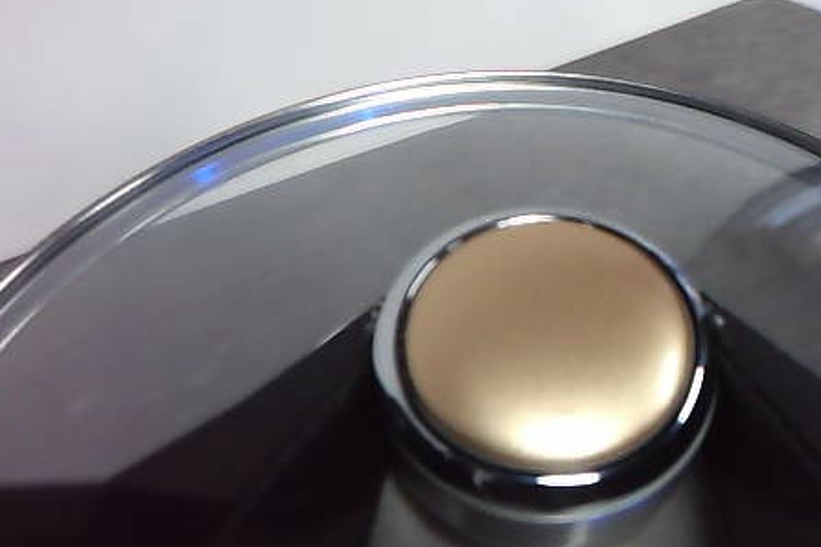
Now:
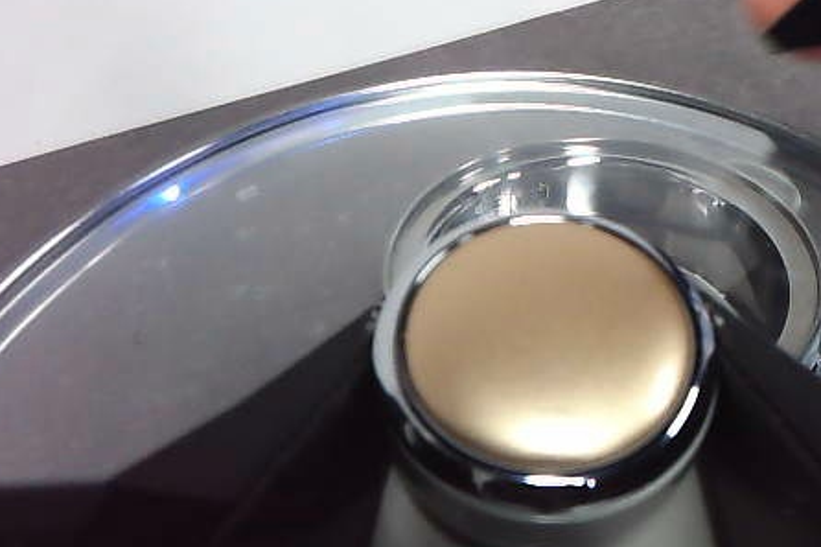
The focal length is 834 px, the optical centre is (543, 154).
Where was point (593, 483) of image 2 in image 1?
moved
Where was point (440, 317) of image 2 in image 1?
moved
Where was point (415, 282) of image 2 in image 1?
moved
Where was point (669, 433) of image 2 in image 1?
moved
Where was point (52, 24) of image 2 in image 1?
out of view
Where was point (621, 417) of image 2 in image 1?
moved
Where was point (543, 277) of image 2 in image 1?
moved
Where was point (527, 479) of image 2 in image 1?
moved
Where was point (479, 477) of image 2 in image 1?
moved
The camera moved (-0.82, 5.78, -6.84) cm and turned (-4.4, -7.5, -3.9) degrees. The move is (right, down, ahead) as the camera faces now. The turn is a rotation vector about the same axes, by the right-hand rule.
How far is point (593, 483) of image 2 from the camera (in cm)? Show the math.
In image 1: it moved, so can't triangulate
Estimated depth ≈ 8.6 cm
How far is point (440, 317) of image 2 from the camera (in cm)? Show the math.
In image 1: it moved, so can't triangulate
Estimated depth ≈ 10.1 cm
